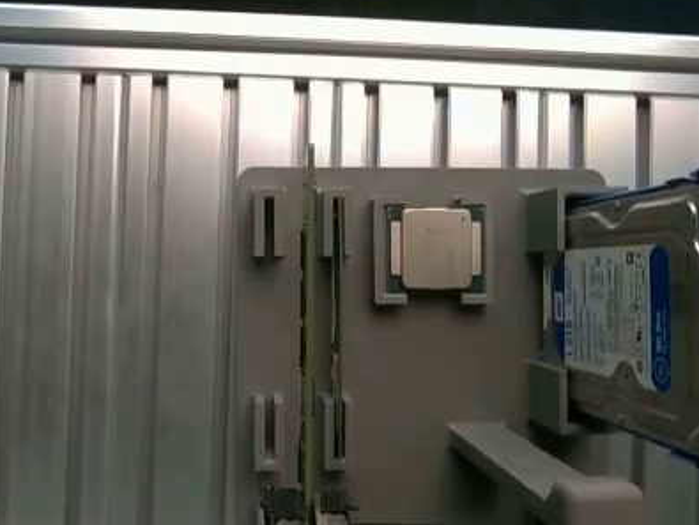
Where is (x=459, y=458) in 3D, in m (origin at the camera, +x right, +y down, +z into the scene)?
(0.060, 0.108, 0.394)

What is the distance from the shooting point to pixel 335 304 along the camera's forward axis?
0.371 m

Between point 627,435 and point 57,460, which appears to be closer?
point 57,460

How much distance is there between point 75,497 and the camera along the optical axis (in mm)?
366

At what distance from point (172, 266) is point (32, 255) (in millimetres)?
77

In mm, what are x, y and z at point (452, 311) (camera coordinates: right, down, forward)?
(56, 27, 394)

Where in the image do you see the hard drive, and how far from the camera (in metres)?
(645, 322), 0.303 metres

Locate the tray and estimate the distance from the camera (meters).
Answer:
(416, 403), 0.390 meters

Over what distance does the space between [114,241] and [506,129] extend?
0.763ft

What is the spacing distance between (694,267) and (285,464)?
0.723ft

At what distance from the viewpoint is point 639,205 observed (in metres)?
0.306

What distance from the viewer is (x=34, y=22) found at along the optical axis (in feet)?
1.202

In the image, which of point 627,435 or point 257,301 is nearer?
point 257,301

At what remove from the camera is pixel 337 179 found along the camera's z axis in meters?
0.386

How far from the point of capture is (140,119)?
1.239ft

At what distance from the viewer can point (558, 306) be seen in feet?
1.239

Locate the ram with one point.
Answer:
[310,350]

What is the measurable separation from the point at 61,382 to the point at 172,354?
0.063m

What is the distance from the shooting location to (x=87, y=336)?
1.215 ft

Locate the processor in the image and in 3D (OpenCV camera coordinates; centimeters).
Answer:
[434, 248], at (4.4, -0.8, 37.9)

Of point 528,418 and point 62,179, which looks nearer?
point 62,179
